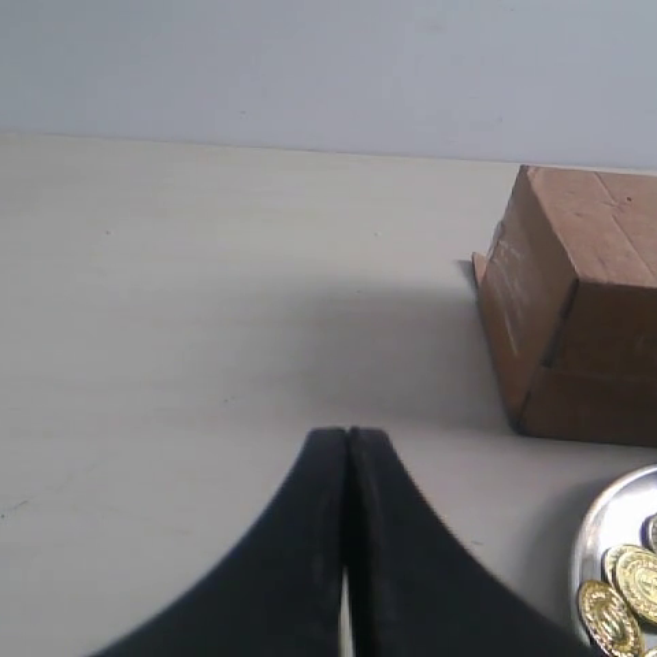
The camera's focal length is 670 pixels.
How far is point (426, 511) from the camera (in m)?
0.088
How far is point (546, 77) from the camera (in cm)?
65.5
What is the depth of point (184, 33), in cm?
59.9
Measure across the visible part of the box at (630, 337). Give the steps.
True span ≈ 16.4 cm
Edges: (623, 443), (643, 175)
Span in the image = √((643 - 623)² + (443 - 175)²) = 269 px
